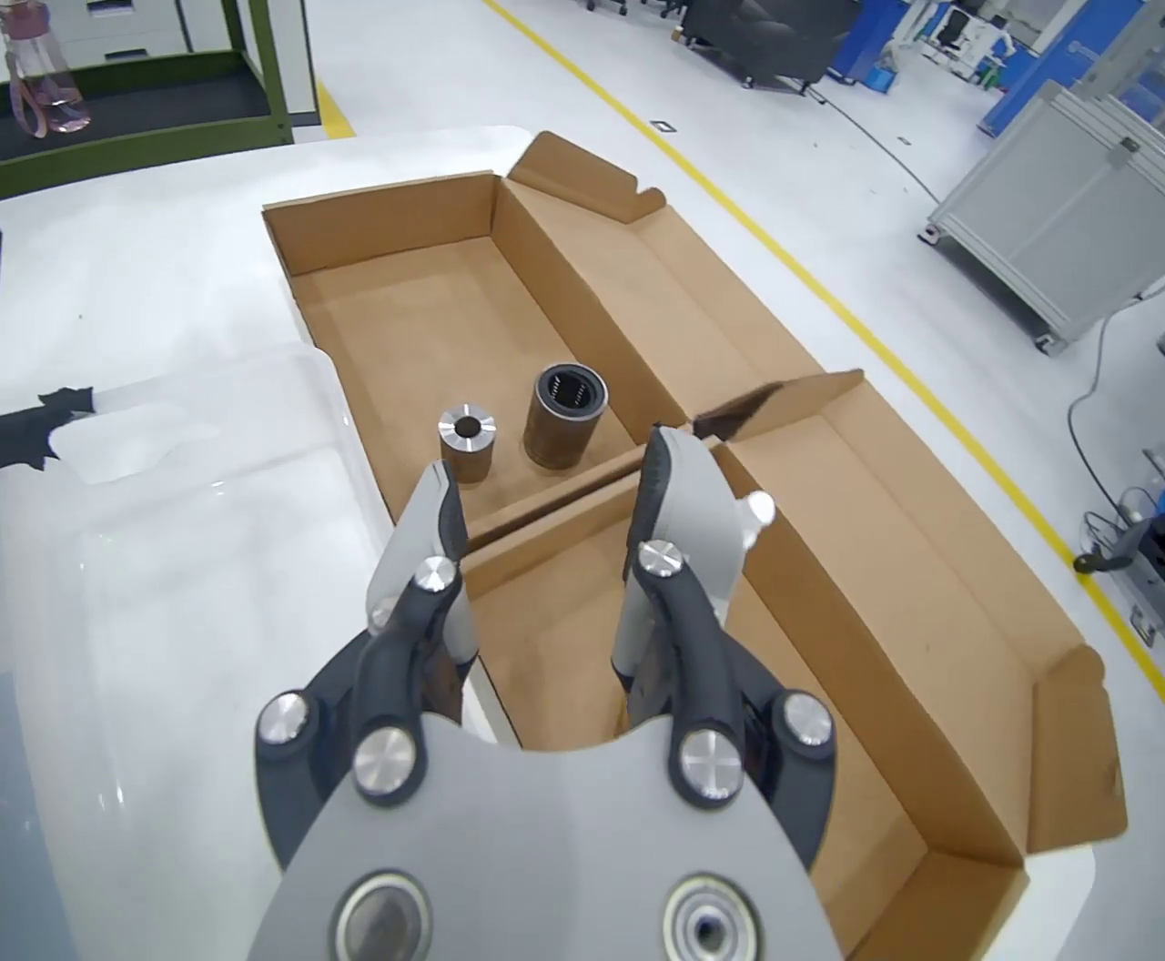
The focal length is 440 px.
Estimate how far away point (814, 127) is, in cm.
277.5
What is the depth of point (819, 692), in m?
0.31
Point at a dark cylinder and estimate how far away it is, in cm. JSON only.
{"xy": [548, 431], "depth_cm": 31.1}
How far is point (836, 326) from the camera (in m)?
1.61
